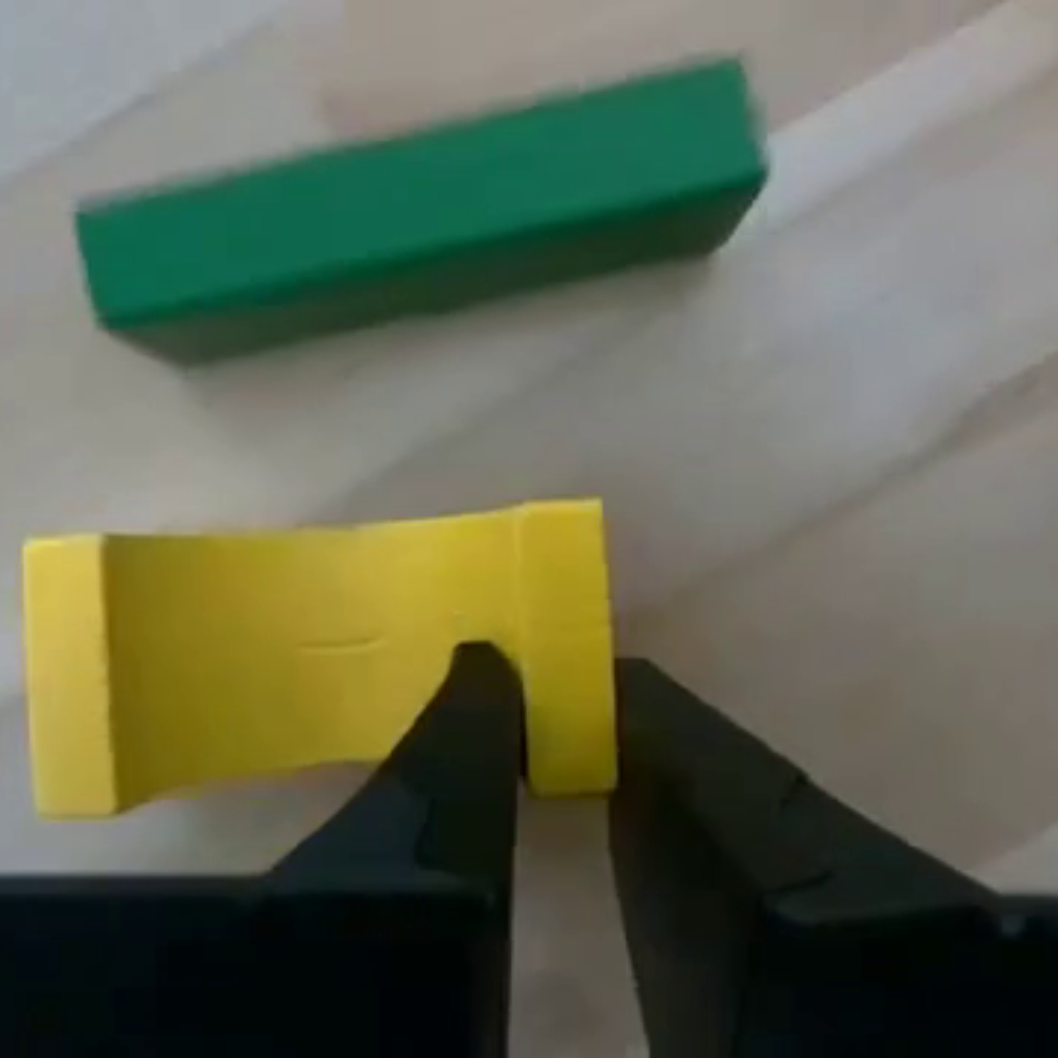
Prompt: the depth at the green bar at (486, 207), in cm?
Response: The camera is 9.9 cm from the green bar at (486, 207).

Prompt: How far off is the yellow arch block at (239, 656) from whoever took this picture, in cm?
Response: It's 10.8 cm away.

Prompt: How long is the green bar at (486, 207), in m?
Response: It's 0.071 m long.

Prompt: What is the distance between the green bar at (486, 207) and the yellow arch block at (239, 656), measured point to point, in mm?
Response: 56 mm or so.

